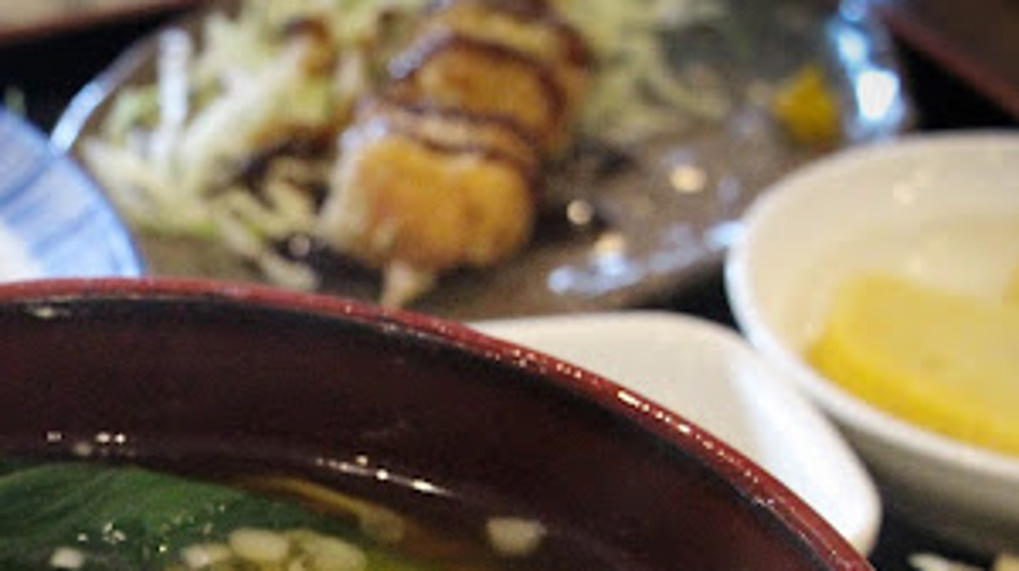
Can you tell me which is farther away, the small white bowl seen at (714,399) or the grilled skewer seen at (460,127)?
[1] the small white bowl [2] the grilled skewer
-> 2
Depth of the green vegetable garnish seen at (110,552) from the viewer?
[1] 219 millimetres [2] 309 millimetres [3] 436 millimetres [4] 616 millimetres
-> 2
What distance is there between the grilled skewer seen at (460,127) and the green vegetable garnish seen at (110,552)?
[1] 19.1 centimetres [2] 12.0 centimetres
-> 1
